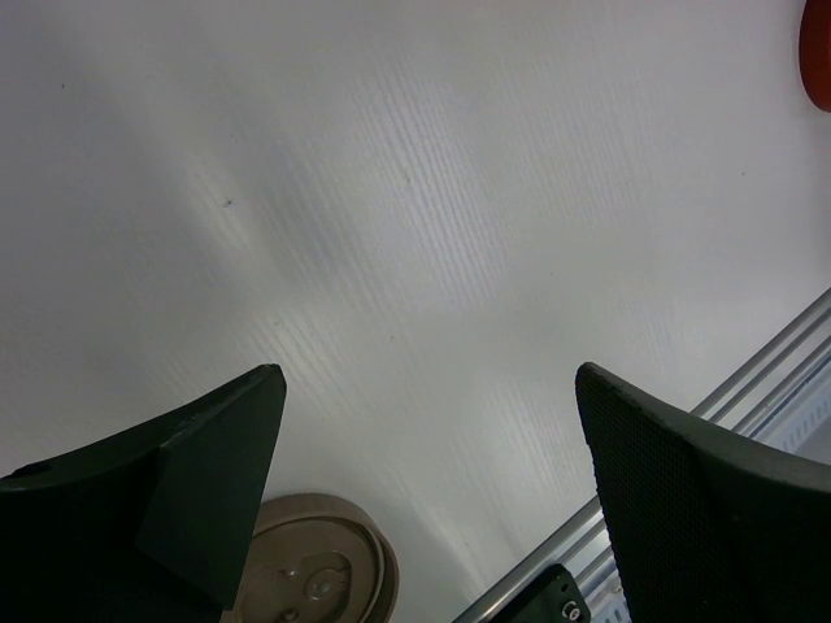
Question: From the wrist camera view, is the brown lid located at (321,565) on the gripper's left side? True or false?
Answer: true

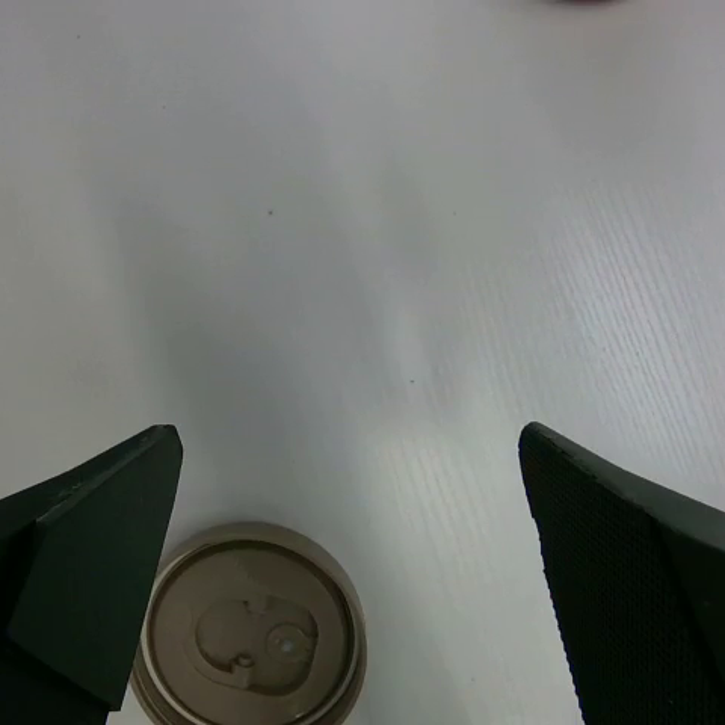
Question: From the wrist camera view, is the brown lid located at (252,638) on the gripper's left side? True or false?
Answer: true

